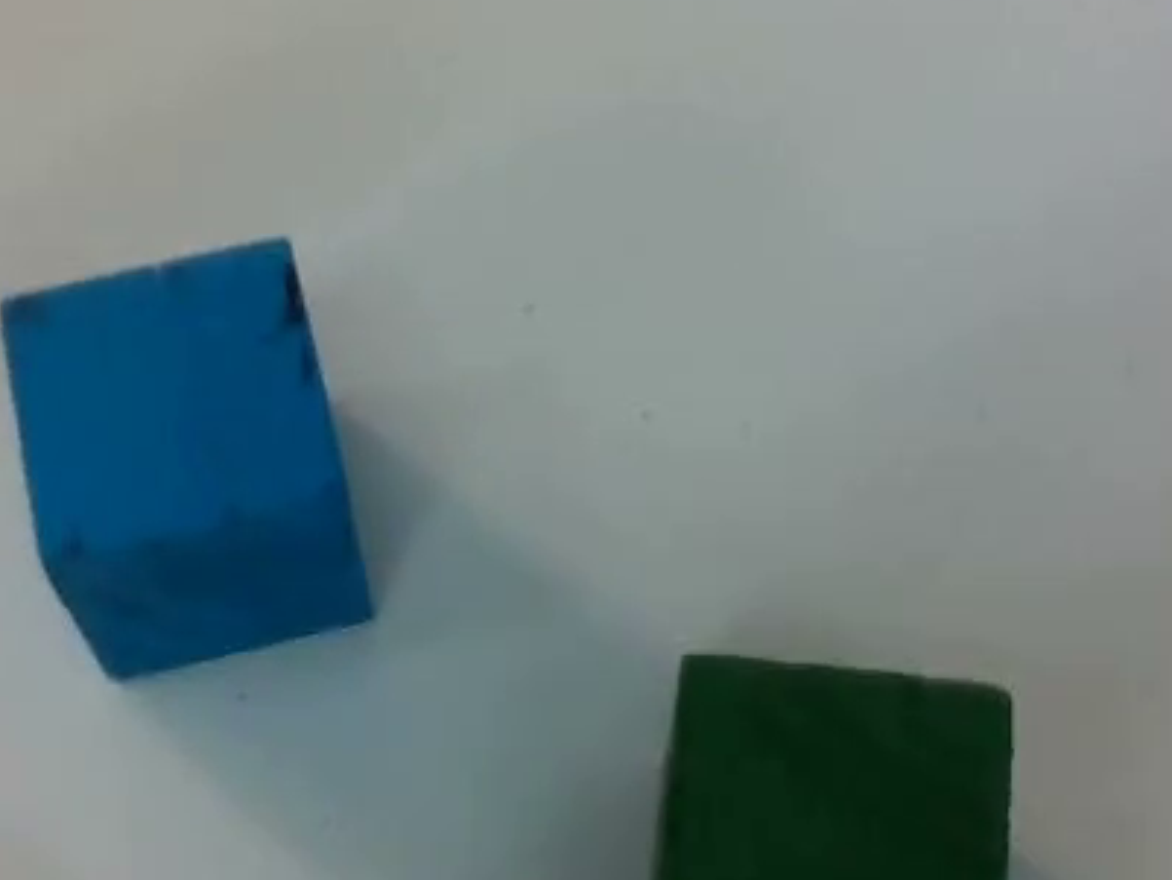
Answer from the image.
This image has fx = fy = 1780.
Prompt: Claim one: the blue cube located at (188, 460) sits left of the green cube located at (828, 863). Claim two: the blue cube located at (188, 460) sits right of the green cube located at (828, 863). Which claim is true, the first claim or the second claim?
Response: The first claim

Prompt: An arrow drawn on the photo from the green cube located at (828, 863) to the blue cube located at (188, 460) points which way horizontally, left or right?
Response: Left

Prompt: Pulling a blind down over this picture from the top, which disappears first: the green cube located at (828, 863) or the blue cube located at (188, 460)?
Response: The blue cube

